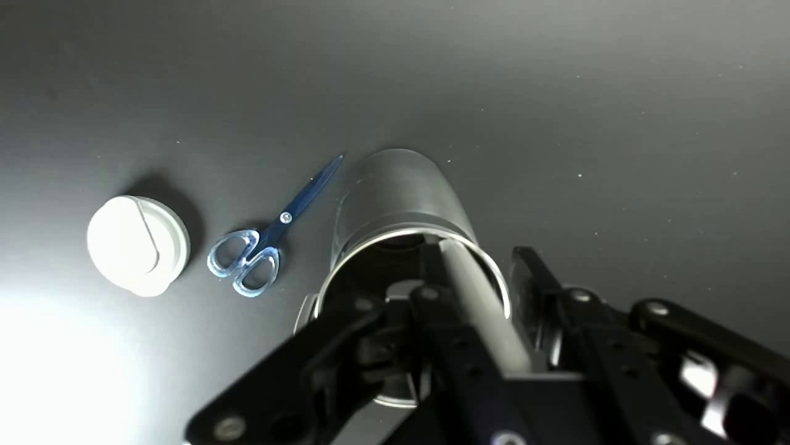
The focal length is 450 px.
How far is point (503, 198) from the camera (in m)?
0.419
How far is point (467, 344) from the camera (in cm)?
9.7
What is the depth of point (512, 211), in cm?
42.3
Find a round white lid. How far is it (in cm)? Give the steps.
Location: (137, 246)
Endpoints: (94, 214), (181, 272)
Apparent span = √((181 - 94)² + (272 - 214)²) = 105 px
Real span ≈ 8.9 cm
Depth = focal length × real span / apparent span = 450 × 8.9 / 105 = 38.1 cm
